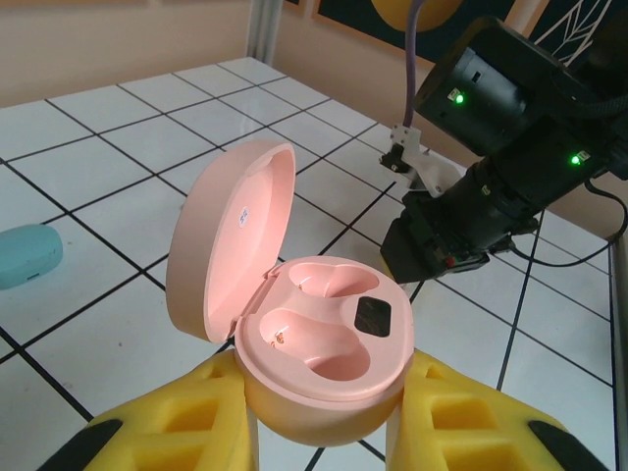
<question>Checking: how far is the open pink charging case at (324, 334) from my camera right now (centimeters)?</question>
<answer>Roughly 9.0 centimeters</answer>
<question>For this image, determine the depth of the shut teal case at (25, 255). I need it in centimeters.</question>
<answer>Roughly 28.7 centimeters</answer>
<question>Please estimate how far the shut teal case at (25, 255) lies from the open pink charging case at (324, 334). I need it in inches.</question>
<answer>Roughly 11.6 inches</answer>
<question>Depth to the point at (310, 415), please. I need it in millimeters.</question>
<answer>Roughly 72 millimeters</answer>
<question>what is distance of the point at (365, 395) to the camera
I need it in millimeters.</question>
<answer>Roughly 72 millimeters</answer>
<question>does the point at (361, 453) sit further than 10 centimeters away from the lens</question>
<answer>Yep</answer>
